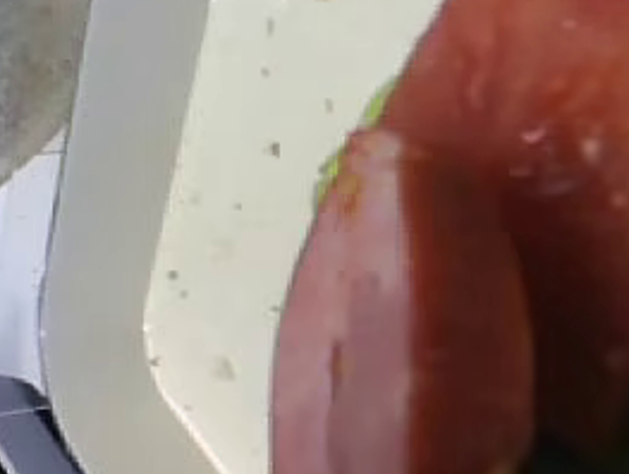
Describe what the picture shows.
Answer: A blurry close-up shows a glossy reddish and pink object, with bits of bright green at its edge, over a pale tray or board scattered with small dark specks.
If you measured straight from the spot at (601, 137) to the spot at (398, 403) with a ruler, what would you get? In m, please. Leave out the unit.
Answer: 0.040
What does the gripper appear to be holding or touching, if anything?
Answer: Can't tell; no gripper is clearly visible
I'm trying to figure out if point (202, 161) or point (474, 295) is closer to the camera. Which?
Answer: point (474, 295)
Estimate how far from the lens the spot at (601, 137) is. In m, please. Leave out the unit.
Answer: 0.129
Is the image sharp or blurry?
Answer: Blurry
